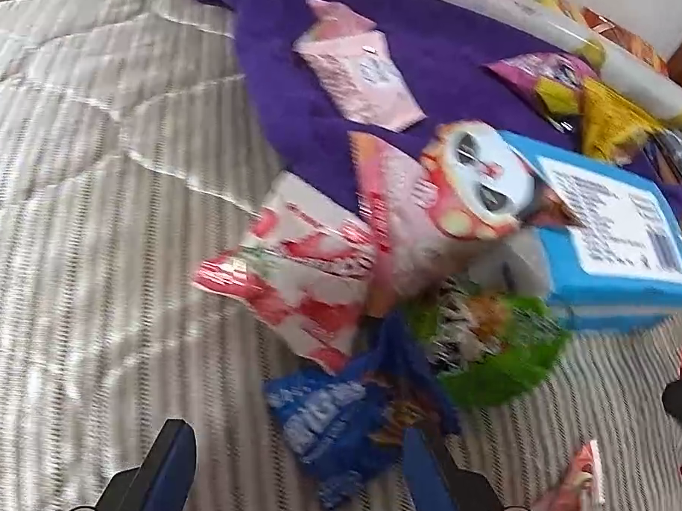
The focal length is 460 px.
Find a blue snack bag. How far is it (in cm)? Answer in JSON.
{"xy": [342, 422], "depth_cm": 15.3}
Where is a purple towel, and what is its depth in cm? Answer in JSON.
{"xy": [441, 42], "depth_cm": 32.6}
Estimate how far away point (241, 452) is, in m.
0.158
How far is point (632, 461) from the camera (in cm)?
20.1
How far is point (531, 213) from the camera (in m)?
0.149
